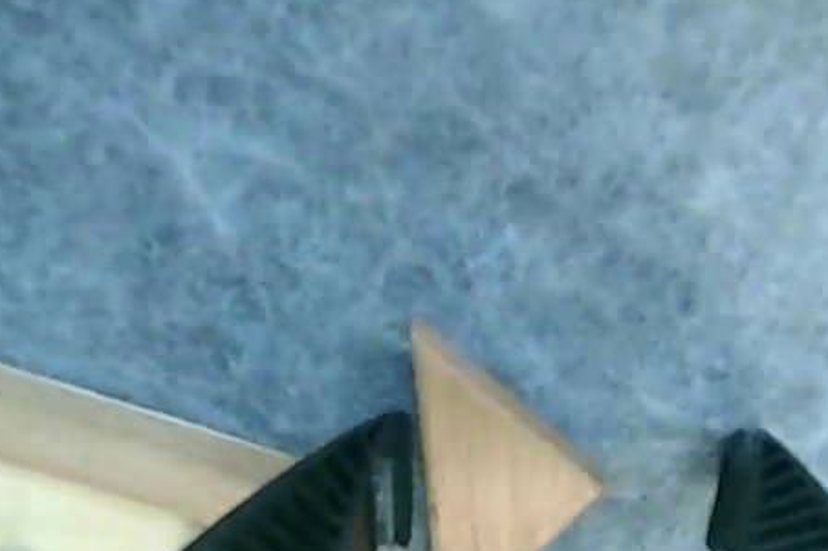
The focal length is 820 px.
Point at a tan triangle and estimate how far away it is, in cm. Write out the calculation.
Pixel: (508, 484)
Edge pixels: (426, 478), (581, 463)
Apparent size = √((581 − 426)² + (478 − 463)²) = 156 px
Physical size ≈ 2.2 cm
Depth = focal length × physical size / apparent size = 820 × 2.2 / 156 = 11.6 cm
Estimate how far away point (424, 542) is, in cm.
12.5
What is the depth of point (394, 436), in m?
0.111
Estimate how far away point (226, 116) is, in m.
0.107
